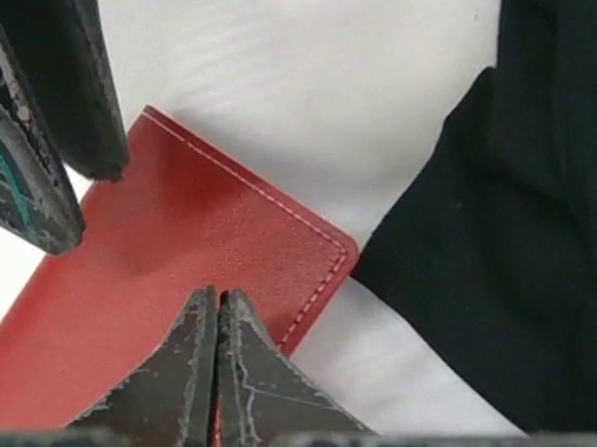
**Question:** how far away is the point at column 547, row 429 from the camera in this shot
Tell me briefly.
**Answer:** From the viewpoint of this photo, the point at column 547, row 429 is 206 mm away.

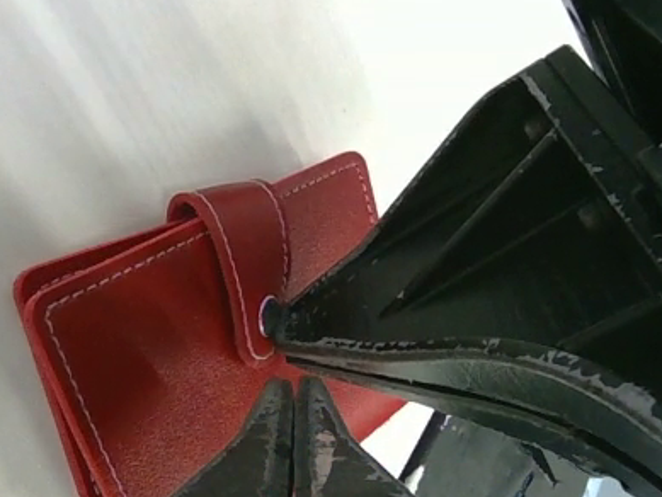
**Question:** how far away is the point at column 150, row 17 from the camera in this shot
Tell me briefly.
**Answer:** From the viewpoint of this photo, the point at column 150, row 17 is 172 mm away.

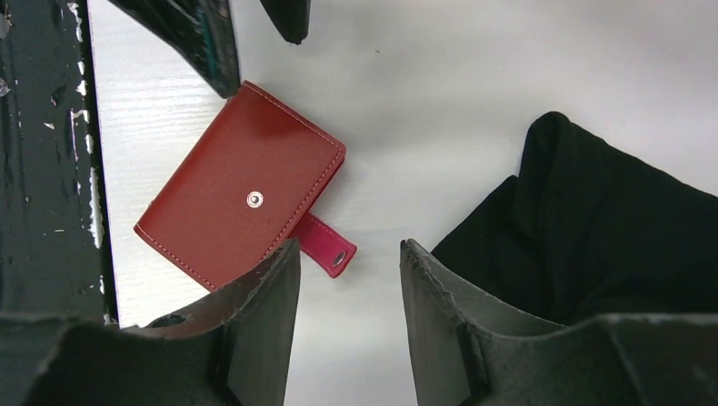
**Question:** how far away is the point at column 286, row 231 from the camera in this shot
Tell me briefly.
**Answer:** From the viewpoint of this photo, the point at column 286, row 231 is 211 mm away.

